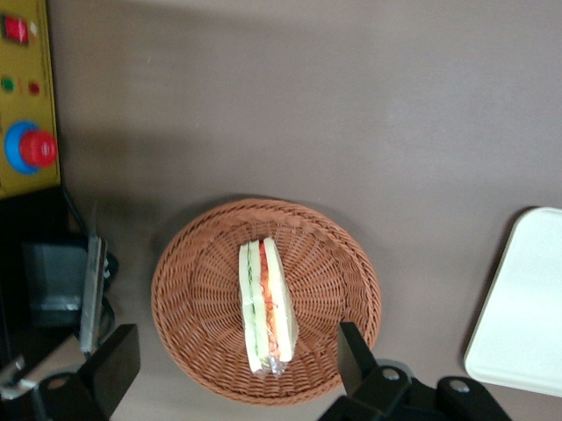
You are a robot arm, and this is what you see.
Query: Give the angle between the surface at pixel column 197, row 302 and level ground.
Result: 4°
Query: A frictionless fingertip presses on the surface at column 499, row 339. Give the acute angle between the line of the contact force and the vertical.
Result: 1°
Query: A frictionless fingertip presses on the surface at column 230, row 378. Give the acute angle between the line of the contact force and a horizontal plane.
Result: 32°
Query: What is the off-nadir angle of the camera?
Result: 15°
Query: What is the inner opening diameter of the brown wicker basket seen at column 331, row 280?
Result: 10.7 in
